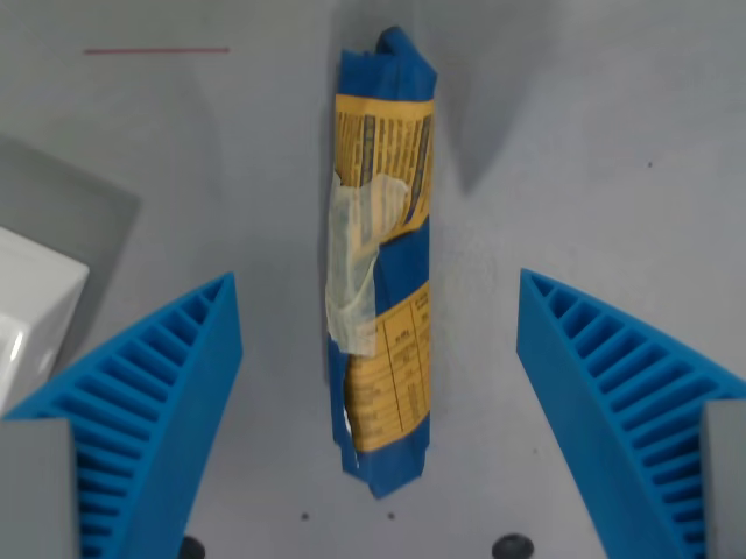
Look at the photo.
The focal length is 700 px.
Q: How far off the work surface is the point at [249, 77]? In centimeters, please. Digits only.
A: 0
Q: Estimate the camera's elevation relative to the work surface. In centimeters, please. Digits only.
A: 23
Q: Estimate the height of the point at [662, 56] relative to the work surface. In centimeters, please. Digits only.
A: 0
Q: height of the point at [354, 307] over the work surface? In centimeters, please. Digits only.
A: 4
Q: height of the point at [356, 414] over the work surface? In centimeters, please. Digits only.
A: 4
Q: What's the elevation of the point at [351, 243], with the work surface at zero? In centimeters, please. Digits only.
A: 3
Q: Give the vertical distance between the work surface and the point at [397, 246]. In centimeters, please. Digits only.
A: 2
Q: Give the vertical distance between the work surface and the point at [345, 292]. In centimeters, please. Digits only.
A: 3
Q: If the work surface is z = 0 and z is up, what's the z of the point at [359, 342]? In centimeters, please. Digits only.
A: 4
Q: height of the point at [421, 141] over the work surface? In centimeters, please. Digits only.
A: 3
